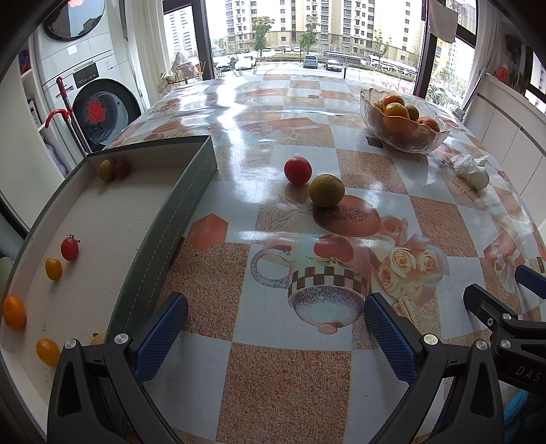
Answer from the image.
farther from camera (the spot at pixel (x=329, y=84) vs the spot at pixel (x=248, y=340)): The spot at pixel (x=329, y=84).
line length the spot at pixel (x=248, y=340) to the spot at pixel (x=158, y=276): 6.7 cm.
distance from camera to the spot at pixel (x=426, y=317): 10.1 cm.
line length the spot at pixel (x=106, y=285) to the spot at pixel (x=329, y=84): 51.6 cm.
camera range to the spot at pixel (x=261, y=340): 10.3 cm.
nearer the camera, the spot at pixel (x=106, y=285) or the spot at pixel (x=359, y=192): The spot at pixel (x=106, y=285).
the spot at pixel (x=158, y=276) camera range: 11.6 cm.
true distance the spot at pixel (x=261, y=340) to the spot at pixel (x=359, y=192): 13.6 cm.
